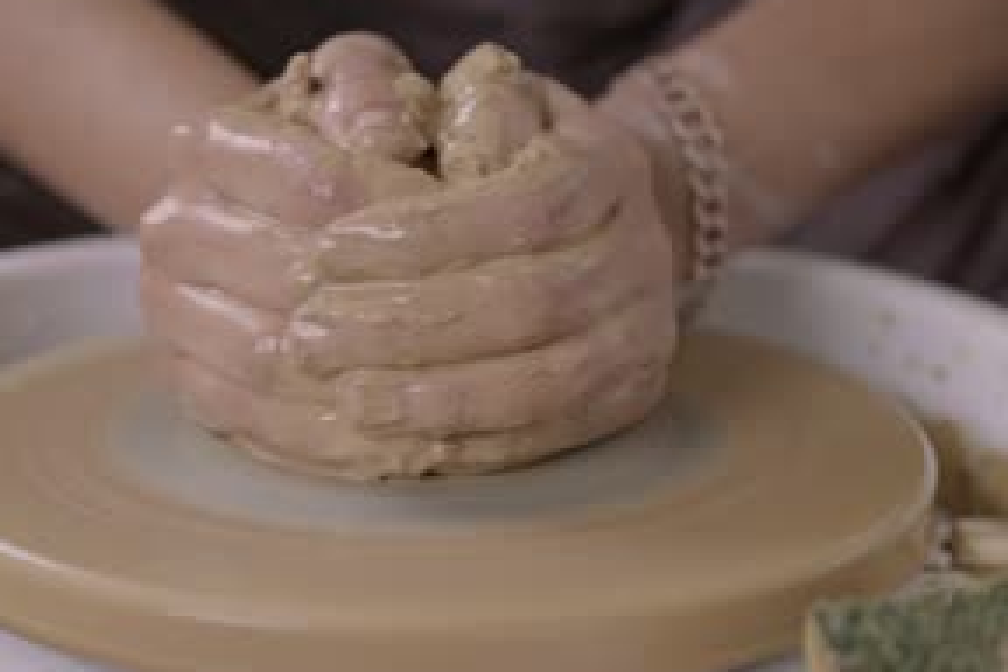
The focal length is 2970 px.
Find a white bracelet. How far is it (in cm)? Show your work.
Pixel: (705, 169)
Opposite edges: (663, 57), (736, 250)
Size in the image = √((736 − 663)² + (250 − 57)²) = 206 px
Physical size ≈ 6.2 cm
Depth = focal length × physical size ÷ size in the image = 2970 × 6.2 ÷ 206 = 89.4 cm
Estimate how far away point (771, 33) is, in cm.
92.5
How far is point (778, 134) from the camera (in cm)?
91.7
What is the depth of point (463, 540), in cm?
72.9
